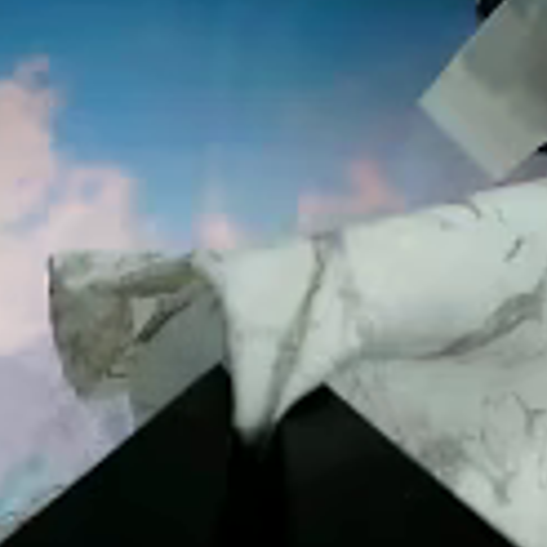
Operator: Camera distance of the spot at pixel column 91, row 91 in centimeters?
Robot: About 95.3 cm
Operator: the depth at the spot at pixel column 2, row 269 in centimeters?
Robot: About 81.8 cm
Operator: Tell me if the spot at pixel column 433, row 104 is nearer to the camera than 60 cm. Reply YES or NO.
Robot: NO
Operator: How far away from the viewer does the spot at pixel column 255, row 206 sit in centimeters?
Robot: About 93.7 cm
